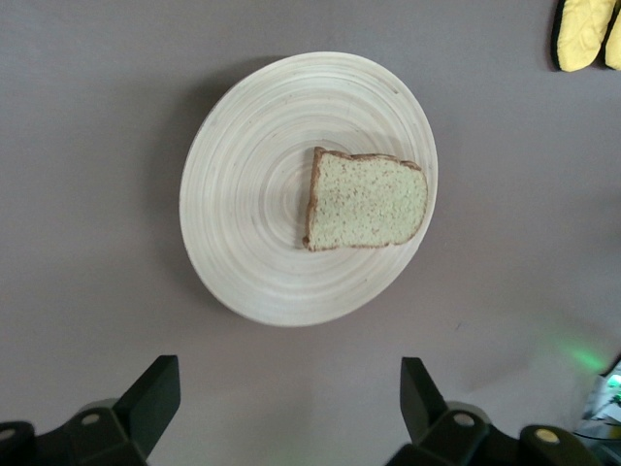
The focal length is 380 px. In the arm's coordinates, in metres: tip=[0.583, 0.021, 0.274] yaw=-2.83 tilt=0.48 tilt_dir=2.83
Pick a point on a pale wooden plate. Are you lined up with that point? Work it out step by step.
Pale wooden plate: pixel (253, 204)
Spot straight below the gripper: (208, 223)
Offset right in the picture ≈ 0.052 m
Offset up in the picture ≈ 0.007 m
Picture right, in the arm's axes = (cos(yaw), sin(yaw)) = (cos(-2.83), sin(-2.83)) = (-0.952, -0.307)
Picture up, in the arm's axes = (-sin(yaw), cos(yaw)) = (0.307, -0.952)
Move = offset right × picture right + offset up × picture up = 0.052 × (-0.952, -0.307) + 0.007 × (0.307, -0.952) = (-0.047, -0.023) m
New position = tip + move = (0.583, 0.021) + (-0.047, -0.023) = (0.536, -0.002) m
Length of the move = √((-0.047)² + (-0.023)²) = 0.052 m
Lined up (within 0.02 m)? 0.052 ≥ 0.02, so no
